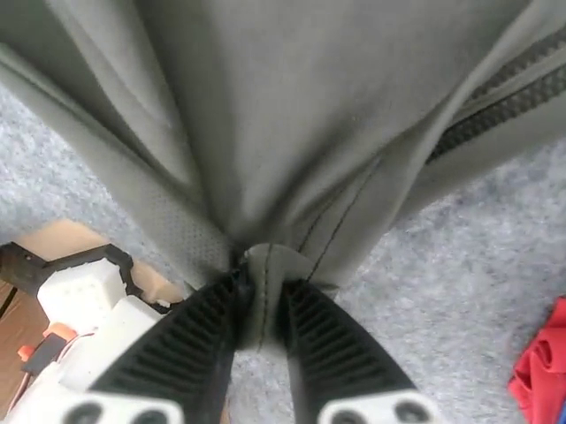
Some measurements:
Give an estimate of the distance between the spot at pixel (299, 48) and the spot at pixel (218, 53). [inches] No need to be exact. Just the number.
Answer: 1
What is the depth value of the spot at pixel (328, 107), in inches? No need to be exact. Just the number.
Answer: 5
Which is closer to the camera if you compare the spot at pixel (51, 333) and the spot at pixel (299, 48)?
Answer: spot at pixel (299, 48)
